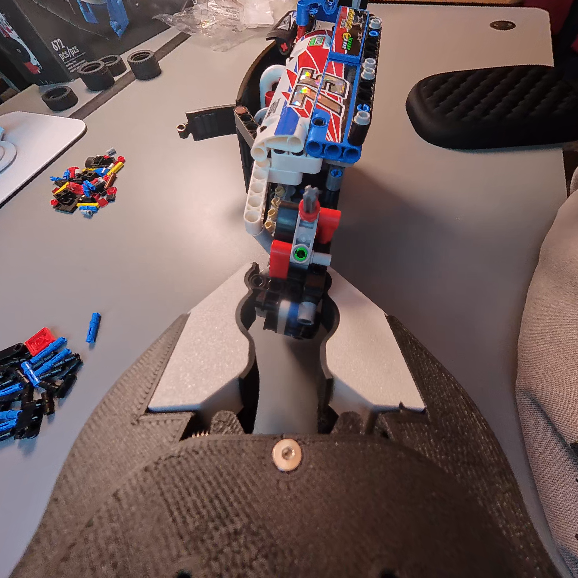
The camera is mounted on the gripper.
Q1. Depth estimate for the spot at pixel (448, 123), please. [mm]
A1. 252

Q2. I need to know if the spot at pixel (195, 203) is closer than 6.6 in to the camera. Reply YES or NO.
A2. NO

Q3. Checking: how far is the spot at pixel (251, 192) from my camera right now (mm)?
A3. 105

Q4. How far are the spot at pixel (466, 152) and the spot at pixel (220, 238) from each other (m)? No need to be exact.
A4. 0.27

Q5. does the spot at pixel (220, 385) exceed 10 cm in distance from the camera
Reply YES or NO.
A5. NO

